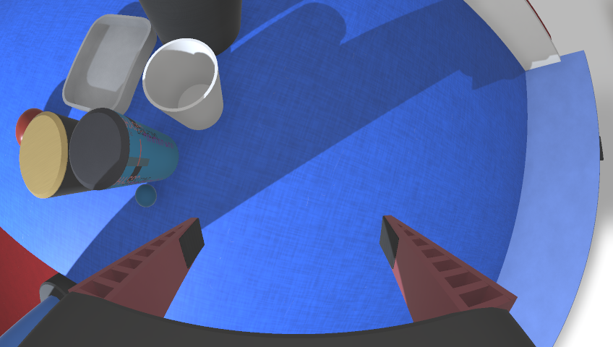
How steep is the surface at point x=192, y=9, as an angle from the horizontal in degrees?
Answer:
90
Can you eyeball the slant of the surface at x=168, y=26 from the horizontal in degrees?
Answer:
90
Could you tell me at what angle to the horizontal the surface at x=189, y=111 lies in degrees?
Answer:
90
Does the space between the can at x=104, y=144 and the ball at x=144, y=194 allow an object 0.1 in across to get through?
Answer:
yes
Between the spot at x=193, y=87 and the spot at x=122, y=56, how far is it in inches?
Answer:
4.6
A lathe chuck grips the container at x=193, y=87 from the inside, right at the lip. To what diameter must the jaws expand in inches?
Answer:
2.2
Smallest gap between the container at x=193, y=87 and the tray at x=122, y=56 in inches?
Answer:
2.4
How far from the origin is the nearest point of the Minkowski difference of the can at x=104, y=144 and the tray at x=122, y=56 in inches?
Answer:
1.8
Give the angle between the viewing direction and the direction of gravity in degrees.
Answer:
16
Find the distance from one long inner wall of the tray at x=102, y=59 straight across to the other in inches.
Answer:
3.8
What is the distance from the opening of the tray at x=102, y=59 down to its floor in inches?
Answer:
0.9
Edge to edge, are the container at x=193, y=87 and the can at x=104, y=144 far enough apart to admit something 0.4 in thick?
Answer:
yes
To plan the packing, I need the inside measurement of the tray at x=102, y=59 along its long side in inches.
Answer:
4.7
